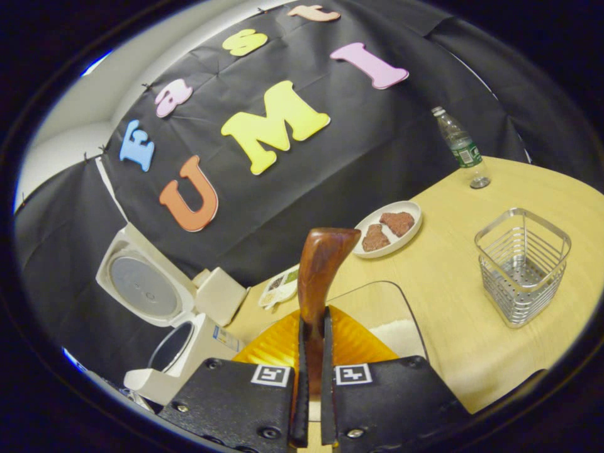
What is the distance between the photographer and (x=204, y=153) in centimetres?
72.7

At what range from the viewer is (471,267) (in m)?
0.223

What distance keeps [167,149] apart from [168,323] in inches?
33.08

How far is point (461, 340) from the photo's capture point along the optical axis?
5.66 inches

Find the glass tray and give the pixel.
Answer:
(390, 314)

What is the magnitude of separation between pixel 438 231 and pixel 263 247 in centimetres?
62.2

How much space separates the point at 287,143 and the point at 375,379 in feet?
2.409

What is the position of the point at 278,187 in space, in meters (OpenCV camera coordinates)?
(-0.085, -0.159, 0.707)

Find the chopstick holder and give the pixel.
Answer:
(522, 267)

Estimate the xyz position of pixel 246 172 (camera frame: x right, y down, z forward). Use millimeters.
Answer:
(-211, -229, 719)

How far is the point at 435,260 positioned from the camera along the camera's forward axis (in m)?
0.298

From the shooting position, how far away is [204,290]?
2.046 feet

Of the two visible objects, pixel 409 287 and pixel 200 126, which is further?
pixel 200 126

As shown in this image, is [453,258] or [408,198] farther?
[408,198]

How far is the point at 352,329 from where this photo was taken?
101 mm

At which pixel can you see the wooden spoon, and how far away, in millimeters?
[319, 277], 108 millimeters

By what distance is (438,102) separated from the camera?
467mm

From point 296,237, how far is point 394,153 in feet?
1.611

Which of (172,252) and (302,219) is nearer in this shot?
(302,219)

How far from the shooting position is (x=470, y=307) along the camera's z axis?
0.173 metres
